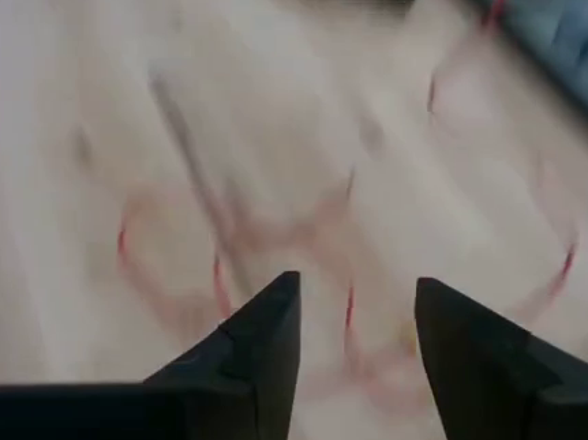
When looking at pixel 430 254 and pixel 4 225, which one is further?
pixel 430 254

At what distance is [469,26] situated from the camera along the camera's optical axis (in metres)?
0.440

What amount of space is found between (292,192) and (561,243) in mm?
196

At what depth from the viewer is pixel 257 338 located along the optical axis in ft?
0.234

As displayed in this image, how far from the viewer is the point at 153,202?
0.807 feet

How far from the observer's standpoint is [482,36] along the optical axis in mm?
436

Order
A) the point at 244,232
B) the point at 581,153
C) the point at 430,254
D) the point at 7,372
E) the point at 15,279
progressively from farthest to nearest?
the point at 581,153, the point at 430,254, the point at 244,232, the point at 15,279, the point at 7,372

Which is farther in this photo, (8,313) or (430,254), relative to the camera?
(430,254)

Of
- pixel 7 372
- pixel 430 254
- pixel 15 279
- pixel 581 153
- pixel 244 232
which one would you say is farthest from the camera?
pixel 581 153

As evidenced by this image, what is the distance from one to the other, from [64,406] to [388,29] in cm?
42.3

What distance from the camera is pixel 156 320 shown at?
21.2cm

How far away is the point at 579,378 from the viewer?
59 mm

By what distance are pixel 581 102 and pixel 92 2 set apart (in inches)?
16.60

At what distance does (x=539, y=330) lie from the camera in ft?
0.844

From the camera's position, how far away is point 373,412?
0.690ft

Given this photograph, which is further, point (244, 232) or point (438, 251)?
point (438, 251)

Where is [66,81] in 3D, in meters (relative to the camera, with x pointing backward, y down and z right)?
(-0.278, -0.086, -0.140)

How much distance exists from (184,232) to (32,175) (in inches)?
3.33

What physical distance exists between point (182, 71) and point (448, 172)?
0.200m

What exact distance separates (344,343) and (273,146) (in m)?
0.134

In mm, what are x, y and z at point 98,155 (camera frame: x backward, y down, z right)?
(-254, -36, -109)

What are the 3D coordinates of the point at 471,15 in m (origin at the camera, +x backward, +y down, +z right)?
(-0.453, -0.217, 0.188)

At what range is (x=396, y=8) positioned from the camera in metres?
0.422
